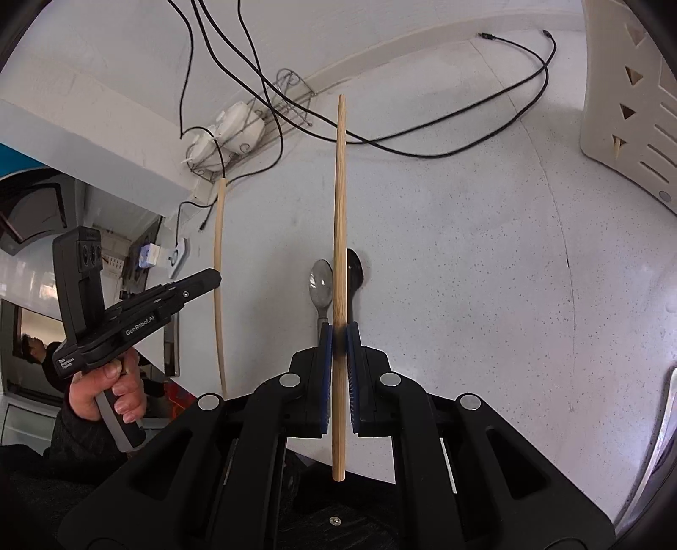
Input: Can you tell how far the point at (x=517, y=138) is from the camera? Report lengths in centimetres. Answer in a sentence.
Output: The point at (x=517, y=138) is at a depth of 19.6 cm.
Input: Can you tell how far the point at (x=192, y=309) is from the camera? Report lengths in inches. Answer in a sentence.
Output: Seen from the camera, the point at (x=192, y=309) lies at a depth of 17.9 in.
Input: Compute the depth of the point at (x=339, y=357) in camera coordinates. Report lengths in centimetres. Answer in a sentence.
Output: The point at (x=339, y=357) sits 12.4 cm from the camera.
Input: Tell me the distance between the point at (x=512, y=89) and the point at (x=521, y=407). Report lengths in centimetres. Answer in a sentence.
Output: From the point at (x=512, y=89) to the point at (x=521, y=407) it is 34.1 cm.
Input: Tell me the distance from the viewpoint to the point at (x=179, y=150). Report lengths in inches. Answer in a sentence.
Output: The depth of the point at (x=179, y=150) is 19.8 in.
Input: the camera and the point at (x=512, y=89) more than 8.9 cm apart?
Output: Yep
